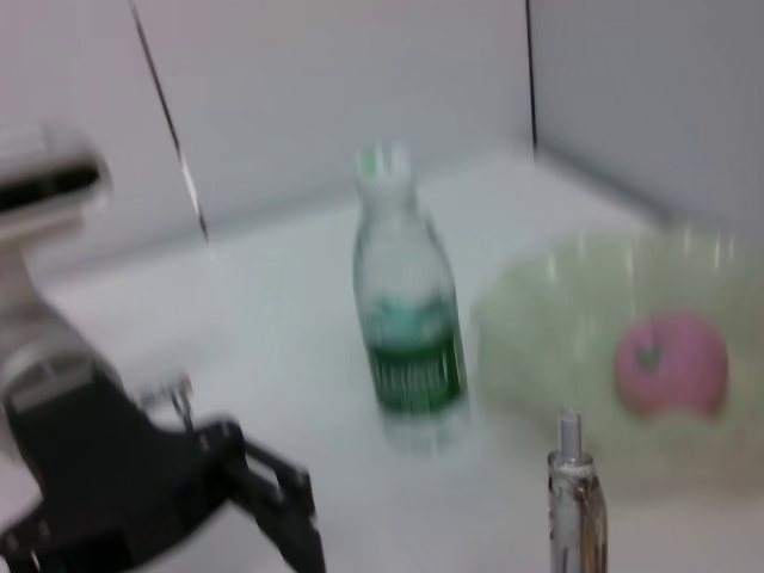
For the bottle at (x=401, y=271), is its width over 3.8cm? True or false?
true
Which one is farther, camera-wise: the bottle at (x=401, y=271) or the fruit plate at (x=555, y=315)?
the fruit plate
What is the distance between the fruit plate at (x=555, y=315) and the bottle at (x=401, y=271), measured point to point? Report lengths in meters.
0.167m
